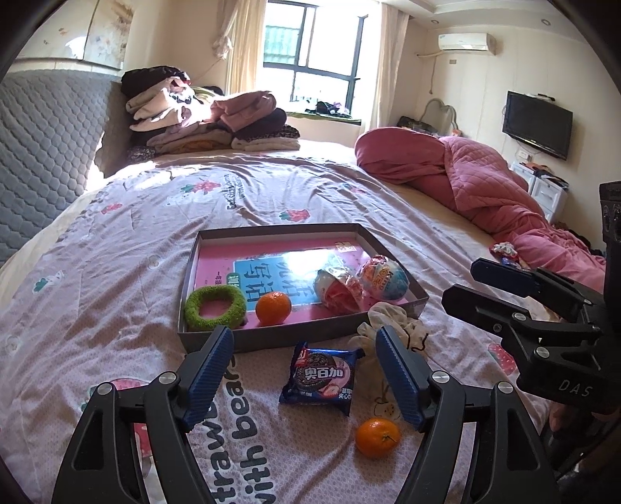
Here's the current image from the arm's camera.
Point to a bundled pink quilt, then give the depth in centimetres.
(485, 182), 59.4 cm
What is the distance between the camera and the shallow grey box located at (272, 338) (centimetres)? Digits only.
23.4
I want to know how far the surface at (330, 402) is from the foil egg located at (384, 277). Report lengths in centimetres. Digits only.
16.5
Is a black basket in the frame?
no
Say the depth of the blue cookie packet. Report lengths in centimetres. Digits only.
19.3
